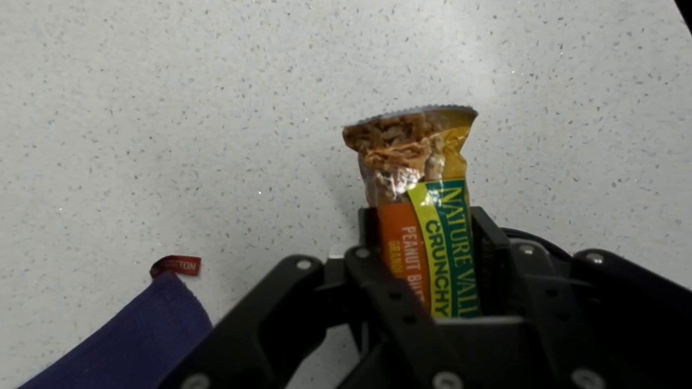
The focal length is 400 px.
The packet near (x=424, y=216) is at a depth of 156 mm.
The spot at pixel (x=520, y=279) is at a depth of 107 mm.
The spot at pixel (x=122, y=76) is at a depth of 263 mm.
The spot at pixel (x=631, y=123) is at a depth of 244 mm.
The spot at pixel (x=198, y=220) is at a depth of 268 mm.
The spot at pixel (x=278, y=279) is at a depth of 112 mm.
